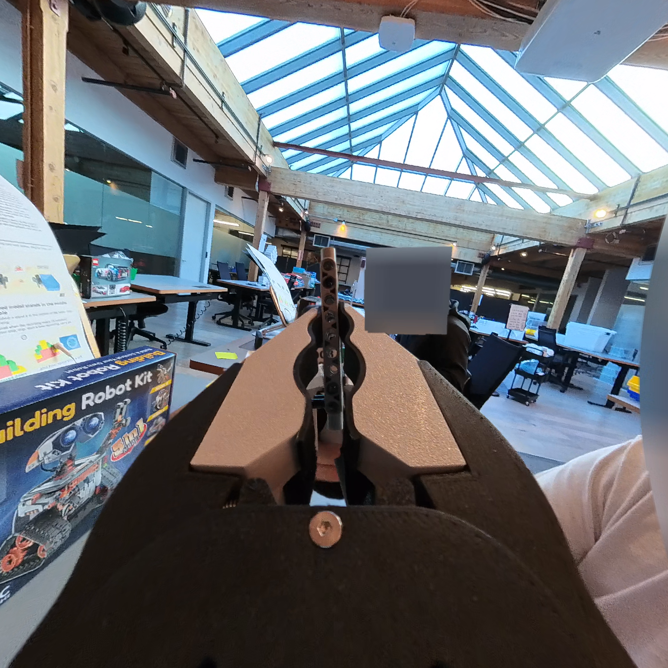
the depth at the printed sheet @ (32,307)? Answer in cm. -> 39.6cm.
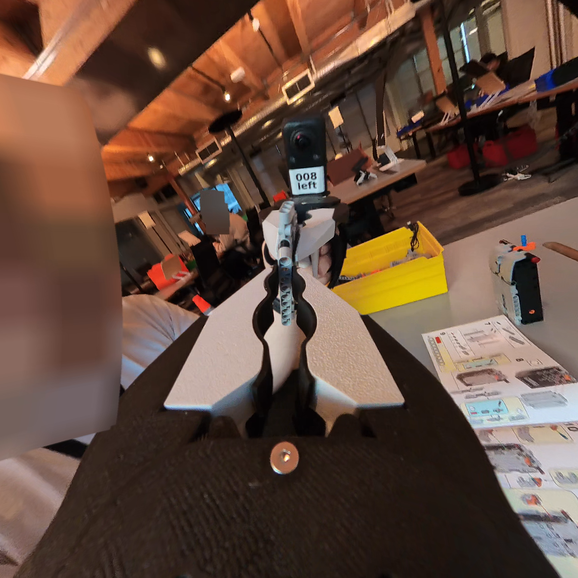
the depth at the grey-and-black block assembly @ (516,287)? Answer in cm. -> 34.2cm.
